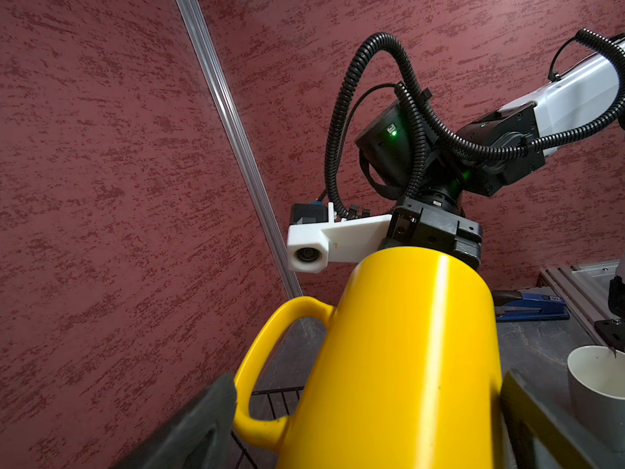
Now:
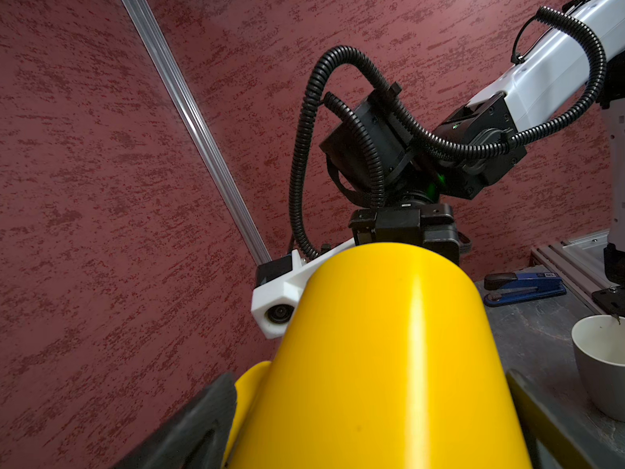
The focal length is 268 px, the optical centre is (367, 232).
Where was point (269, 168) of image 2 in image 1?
[293, 162]
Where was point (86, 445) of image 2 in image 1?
[114, 399]
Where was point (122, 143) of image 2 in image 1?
[162, 127]
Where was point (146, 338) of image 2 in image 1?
[170, 310]
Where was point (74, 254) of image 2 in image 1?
[115, 228]
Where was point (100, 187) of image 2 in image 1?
[141, 167]
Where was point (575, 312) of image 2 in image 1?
[576, 338]
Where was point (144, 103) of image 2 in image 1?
[184, 90]
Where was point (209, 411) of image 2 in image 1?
on the gripper
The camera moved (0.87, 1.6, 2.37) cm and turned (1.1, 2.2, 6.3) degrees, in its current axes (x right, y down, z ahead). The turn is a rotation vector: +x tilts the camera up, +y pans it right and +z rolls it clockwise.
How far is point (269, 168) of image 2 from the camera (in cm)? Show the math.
Match in image 1: (293, 162)
Lens distortion: small
Without the rotation = (293, 162) rotated by (-1.1, -2.2, -6.3) degrees = (275, 176)
Parallax in y = 176 - 168 = 8 px, too small to triangulate
Depth ≈ 72.1 cm
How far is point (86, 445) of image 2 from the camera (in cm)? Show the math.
Match in image 1: (114, 399)
Lens distortion: small, but non-square pixels can throw off triangulation
Depth ≈ 34.4 cm
